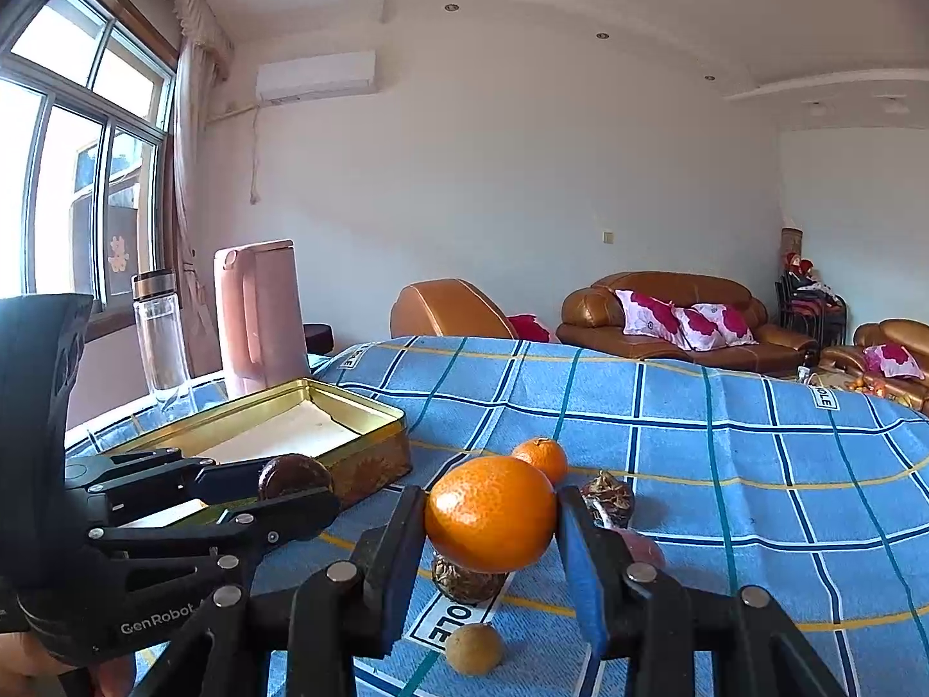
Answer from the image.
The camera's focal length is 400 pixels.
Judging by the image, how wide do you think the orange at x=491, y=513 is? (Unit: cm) It measures about 3.7 cm.
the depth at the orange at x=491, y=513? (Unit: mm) Estimated at 102 mm.
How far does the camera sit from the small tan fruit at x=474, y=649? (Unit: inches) About 5.9 in from the camera.
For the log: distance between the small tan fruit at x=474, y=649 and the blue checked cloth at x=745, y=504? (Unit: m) Close to 0.236 m.
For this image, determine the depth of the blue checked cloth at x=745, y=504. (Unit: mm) About 255 mm.
